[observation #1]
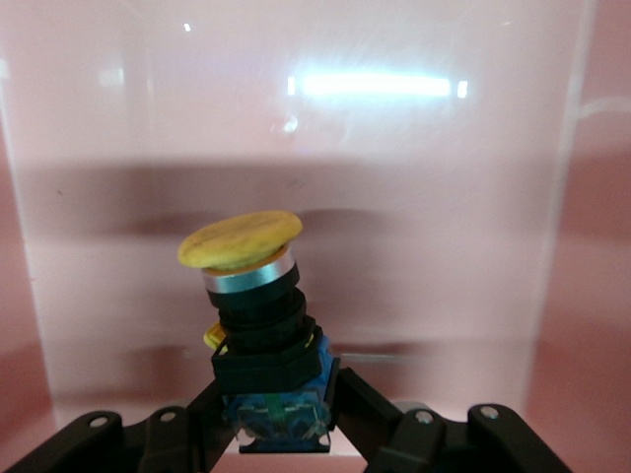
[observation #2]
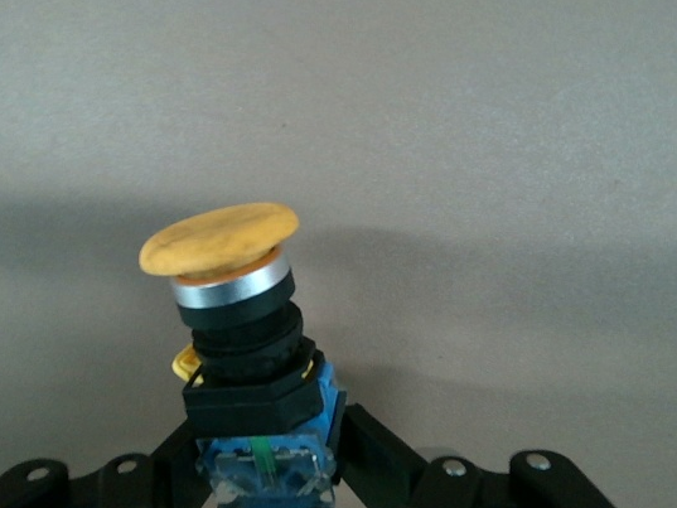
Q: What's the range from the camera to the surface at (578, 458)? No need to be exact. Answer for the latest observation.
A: 20 centimetres
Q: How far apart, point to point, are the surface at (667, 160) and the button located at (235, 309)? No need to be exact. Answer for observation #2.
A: 17 centimetres
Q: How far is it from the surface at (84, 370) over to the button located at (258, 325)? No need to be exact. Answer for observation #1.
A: 11 centimetres
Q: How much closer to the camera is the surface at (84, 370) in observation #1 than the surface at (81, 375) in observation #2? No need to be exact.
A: 3 centimetres
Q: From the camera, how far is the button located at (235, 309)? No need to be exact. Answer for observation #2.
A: 11 centimetres
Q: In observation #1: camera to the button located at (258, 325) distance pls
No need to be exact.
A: 11 centimetres
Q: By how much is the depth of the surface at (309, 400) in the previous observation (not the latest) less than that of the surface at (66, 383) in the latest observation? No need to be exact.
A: 8 centimetres
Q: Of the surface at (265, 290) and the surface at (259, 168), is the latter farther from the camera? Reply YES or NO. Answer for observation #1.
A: YES
